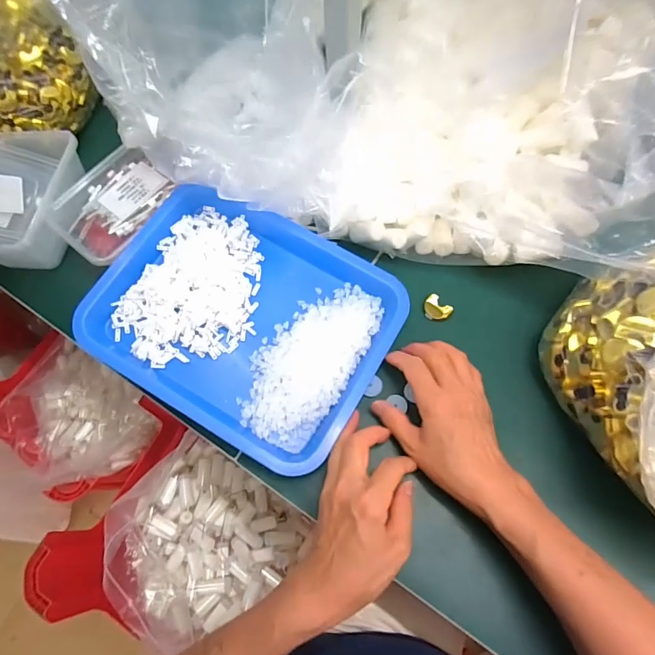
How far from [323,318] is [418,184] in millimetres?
176

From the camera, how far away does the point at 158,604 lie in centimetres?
63.1

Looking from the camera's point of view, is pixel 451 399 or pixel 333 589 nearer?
pixel 333 589

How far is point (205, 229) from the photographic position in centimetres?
46.3

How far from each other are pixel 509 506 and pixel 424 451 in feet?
0.23

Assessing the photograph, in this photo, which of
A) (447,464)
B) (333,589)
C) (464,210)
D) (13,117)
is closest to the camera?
(333,589)

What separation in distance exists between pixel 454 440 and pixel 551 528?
87 millimetres

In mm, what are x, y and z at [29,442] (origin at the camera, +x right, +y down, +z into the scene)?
(-600, 233, 813)

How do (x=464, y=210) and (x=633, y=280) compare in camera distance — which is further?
(x=464, y=210)

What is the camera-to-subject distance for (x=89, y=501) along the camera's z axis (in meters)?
1.06

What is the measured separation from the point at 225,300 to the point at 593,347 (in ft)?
1.07

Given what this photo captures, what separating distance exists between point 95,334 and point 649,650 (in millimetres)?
490

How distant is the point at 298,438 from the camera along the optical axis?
1.321ft

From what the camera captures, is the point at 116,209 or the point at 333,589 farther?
the point at 116,209

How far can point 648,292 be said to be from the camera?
344 mm

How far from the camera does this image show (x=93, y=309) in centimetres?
41.7

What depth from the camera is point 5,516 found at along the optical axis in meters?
0.69

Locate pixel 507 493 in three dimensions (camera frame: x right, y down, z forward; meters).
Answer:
(0.136, 0.127, 0.335)

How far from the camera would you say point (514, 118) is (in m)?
0.46

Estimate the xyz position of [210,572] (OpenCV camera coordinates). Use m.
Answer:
(-0.182, 0.380, 0.640)

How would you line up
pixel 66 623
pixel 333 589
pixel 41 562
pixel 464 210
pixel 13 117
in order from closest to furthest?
pixel 333 589
pixel 464 210
pixel 13 117
pixel 41 562
pixel 66 623

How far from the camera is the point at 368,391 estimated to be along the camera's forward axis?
42.0 centimetres

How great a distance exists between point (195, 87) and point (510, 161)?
1.160ft
